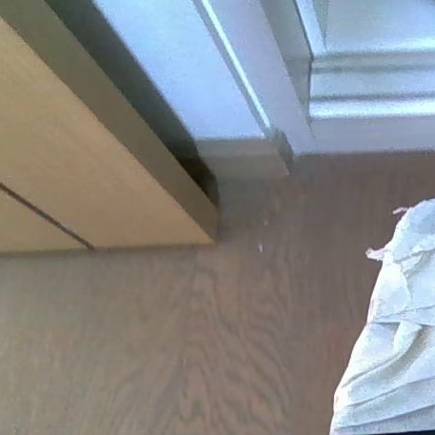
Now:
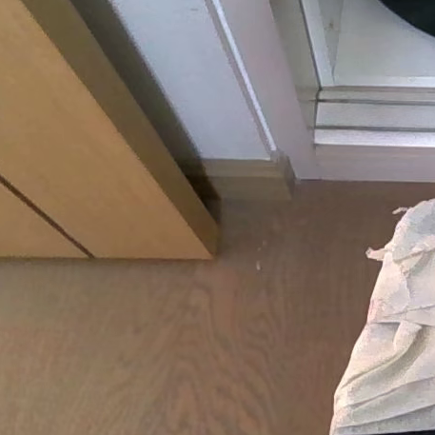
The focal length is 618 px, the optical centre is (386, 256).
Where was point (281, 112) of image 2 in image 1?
[272, 87]
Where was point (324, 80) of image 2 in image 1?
[315, 49]
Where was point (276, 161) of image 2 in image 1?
[271, 138]
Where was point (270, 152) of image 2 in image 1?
[264, 129]
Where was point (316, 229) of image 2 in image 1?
[318, 206]
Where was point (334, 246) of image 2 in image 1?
[337, 221]
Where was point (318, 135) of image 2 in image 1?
[313, 108]
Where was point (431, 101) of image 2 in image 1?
[429, 64]
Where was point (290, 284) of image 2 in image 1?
[295, 263]
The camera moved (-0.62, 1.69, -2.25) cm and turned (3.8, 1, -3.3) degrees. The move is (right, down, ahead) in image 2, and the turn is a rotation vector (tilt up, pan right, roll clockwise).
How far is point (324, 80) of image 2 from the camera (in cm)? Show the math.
Match in image 1: (315, 49)
Lens distortion: small
Without the rotation = (315, 49) rotated by (-3.8, -1, 3.3) degrees = (316, 89)
Parallax in y = 89 - 80 = 9 px, too small to triangulate
Depth ~ 80.7 cm
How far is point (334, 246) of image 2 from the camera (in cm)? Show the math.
Match in image 1: (337, 221)
Lens distortion: small
Without the rotation = (337, 221) rotated by (-3.8, -1, 3.3) degrees = (327, 259)
Parallax in y = 259 - 246 = 13 px
Pixels from centre = 259 - 256 = 3 px
Depth = (focal length * move down - pixels from centre * move ahead) / parallax = (618 * 1.69 - 3 * (-2.25)) / 13 = (1044.42 - (-6.75)) / 13 = 1051.17 / 13 = 80.9 cm
